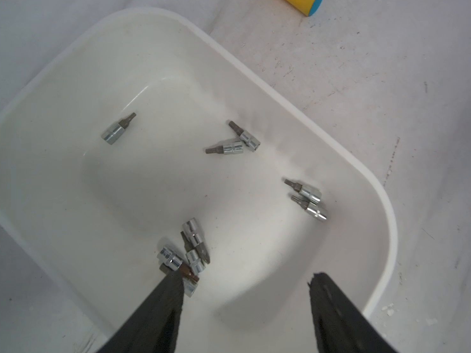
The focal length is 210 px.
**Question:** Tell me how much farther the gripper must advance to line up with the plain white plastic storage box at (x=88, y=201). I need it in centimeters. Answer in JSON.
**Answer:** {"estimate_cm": 8.8}

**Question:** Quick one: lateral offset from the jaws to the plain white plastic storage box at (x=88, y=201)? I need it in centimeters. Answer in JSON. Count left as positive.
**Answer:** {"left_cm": 13.8}

